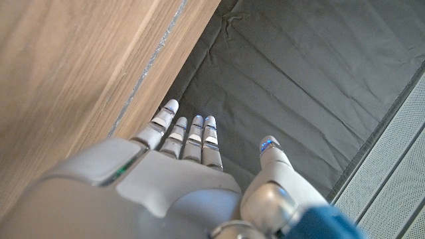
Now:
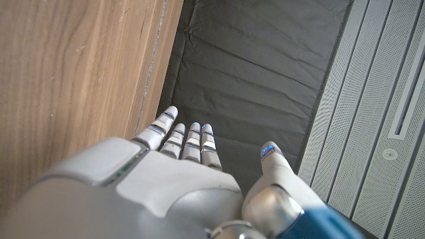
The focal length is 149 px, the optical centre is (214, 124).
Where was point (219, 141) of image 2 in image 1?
[225, 164]
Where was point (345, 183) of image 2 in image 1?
out of view
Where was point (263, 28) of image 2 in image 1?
[320, 44]
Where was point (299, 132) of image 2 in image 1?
[326, 185]
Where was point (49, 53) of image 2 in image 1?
out of view
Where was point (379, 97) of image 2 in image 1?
out of view
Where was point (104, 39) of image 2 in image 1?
out of view
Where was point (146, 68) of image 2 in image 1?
[154, 36]
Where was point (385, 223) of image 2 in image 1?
out of view
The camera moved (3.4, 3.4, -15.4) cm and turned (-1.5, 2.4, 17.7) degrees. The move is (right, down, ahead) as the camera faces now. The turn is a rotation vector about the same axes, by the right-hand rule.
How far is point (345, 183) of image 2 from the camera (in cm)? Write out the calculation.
Match in image 1: out of view, so can't triangulate
Depth by eye ≈ 122.7 cm
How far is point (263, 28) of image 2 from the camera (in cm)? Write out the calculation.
Match in image 1: (320, 44)
Lens distortion: small, but non-square pixels can throw off triangulation
Depth by eye ≈ 73.2 cm
